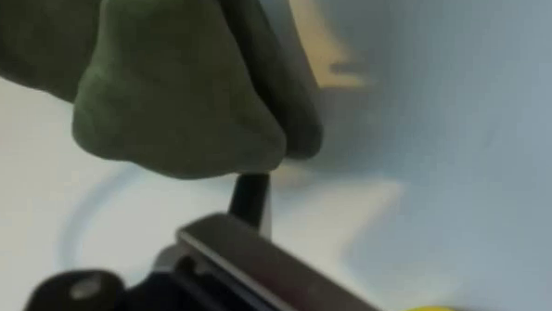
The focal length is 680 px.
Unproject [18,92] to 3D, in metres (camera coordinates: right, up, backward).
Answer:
(-0.093, 0.023, -0.252)

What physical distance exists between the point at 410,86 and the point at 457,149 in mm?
27

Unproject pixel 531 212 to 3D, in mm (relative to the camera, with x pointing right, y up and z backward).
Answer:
(86, -19, -227)

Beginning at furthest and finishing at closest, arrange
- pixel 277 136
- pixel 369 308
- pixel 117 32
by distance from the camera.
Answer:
1. pixel 277 136
2. pixel 117 32
3. pixel 369 308

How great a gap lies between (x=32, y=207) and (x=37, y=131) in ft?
0.112

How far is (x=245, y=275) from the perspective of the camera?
10.8 cm

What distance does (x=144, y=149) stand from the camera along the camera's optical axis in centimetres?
20.6

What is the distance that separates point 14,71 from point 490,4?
0.152 metres

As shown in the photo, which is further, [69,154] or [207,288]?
[69,154]

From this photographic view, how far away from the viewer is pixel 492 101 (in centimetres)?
21.2

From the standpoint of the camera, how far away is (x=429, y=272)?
0.247 meters

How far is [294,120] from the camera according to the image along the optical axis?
8.20 inches

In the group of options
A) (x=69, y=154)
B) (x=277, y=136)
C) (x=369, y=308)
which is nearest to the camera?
(x=369, y=308)

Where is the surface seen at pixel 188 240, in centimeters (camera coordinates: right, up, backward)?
(-1.5, -1.5, -12.0)

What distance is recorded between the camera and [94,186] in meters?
0.263

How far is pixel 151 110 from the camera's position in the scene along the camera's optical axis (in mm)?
190

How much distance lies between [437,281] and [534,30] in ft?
0.325

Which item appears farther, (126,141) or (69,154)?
(69,154)

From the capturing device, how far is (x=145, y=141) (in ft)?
0.668

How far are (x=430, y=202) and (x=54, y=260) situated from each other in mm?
152

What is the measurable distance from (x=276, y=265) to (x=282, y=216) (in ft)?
0.467

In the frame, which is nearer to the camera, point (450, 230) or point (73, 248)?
point (450, 230)

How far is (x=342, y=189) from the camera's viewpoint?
0.239 m
